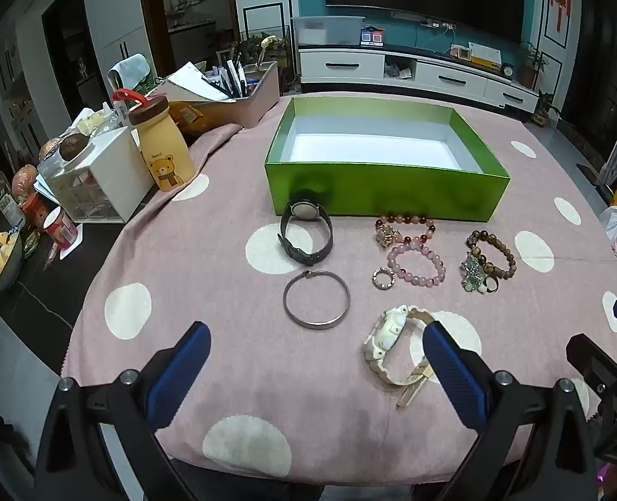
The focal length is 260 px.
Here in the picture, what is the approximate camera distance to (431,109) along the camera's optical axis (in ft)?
1.141

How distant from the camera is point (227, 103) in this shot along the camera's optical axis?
0.407 m

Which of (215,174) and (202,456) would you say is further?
(215,174)

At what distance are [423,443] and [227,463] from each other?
0.507 feet

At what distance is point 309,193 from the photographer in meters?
0.272

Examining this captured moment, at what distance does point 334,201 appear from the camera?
277 millimetres

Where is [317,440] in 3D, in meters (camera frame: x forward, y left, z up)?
(0.158, -0.006, -0.144)

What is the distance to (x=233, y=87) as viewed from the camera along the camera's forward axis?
42.9 centimetres

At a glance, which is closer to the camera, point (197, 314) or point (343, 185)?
point (197, 314)

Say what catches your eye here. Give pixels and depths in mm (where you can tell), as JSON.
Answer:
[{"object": "pink dotted tablecloth", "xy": [214, 285], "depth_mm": 249}, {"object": "empty green box", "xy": [383, 192], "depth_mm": 261}, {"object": "pink bead bracelet", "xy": [417, 263]}, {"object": "brown bead bracelet", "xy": [495, 256]}, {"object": "white watch", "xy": [394, 347]}, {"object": "small ring", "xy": [383, 279]}]

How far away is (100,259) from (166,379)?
33.4 centimetres

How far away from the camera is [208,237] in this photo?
289mm

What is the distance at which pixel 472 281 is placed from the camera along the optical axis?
22.5cm

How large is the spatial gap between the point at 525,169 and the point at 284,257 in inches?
18.83

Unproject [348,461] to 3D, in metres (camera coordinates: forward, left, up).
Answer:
(0.145, -0.028, -0.158)

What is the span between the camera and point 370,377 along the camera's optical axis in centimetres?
18.7

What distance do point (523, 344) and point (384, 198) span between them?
0.714ft

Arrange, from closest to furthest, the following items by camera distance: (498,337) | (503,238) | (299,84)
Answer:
(498,337), (503,238), (299,84)
